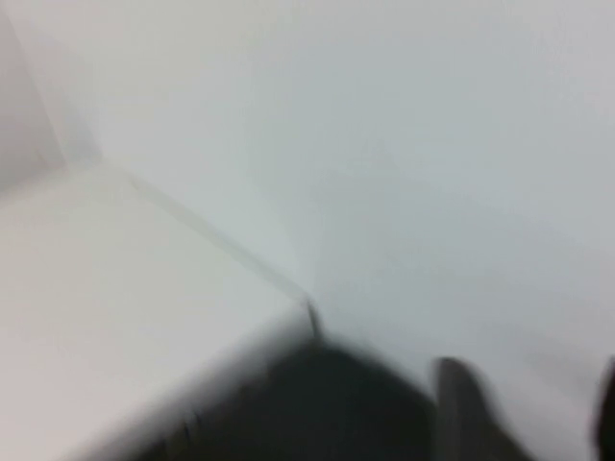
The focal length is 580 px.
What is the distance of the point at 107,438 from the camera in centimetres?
49.6

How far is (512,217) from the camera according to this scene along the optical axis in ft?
1.118

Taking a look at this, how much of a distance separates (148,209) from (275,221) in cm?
30.6

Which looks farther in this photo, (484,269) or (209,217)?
(209,217)

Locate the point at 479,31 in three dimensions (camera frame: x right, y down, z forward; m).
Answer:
(0.088, -0.108, 0.298)

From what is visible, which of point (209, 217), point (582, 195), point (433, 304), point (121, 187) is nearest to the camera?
point (582, 195)

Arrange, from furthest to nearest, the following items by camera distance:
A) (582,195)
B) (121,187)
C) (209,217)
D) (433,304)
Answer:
(121,187), (209,217), (433,304), (582,195)

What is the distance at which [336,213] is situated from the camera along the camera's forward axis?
0.474 metres

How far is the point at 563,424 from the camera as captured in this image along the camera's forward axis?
1.294 ft

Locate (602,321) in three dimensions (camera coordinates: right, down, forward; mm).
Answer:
(167, 44, 330)

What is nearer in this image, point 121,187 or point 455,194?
point 455,194

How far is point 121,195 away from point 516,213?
2.101 ft

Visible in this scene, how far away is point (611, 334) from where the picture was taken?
331 millimetres

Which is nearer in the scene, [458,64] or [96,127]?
[458,64]

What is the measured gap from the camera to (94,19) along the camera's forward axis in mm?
636

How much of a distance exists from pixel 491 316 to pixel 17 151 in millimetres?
903

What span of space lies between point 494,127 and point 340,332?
29.5 centimetres

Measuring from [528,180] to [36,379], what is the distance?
46.7 centimetres

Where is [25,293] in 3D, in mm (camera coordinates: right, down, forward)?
(-319, 57, 669)

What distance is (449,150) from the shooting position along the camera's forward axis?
35.1cm

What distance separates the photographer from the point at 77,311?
63.1 cm

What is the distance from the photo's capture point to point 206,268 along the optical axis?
0.669m

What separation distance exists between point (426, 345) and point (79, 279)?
1.374ft
